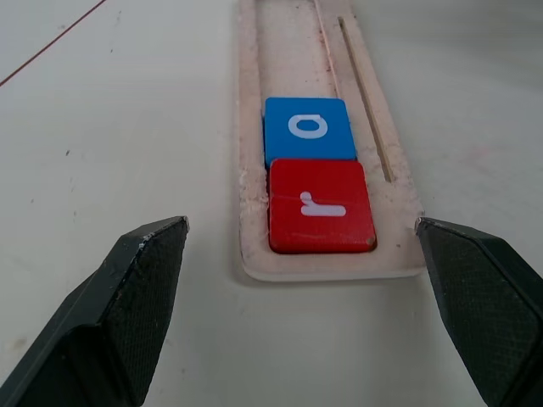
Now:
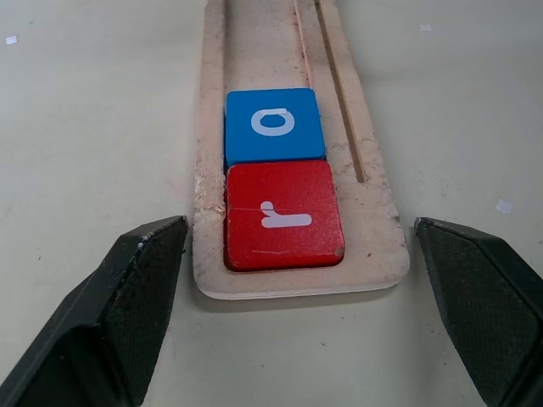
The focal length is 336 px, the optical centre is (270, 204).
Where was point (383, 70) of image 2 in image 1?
out of view
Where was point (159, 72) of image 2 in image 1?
[422, 48]
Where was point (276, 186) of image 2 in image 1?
moved
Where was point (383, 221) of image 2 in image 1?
moved
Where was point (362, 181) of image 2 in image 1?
moved
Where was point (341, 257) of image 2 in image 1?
moved
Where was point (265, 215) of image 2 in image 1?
moved
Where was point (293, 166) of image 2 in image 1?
moved
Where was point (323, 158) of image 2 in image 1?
moved
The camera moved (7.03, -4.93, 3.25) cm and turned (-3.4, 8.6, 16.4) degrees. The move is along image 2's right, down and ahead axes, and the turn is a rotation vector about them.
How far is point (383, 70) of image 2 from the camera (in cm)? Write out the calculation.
In image 1: out of view, so can't triangulate
Depth by eye ≈ 13.9 cm
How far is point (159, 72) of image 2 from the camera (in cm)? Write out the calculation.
In image 1: (422, 48)
Lens distortion: small
Without the rotation = (422, 48) rotated by (3.4, -8.6, -16.4) degrees = (318, 1)
Shift in x = 318 − 159 = 159 px
Pixels from centre = 318 − 270 = 48 px
Depth = (focal length × move right − pixels from centre × move ahead) ÷ shift = (336 × 7.03 − 48 × 3.25) ÷ 159 = (2362.08 − 156) ÷ 159 = 2206.08 ÷ 159 = 13.9 cm
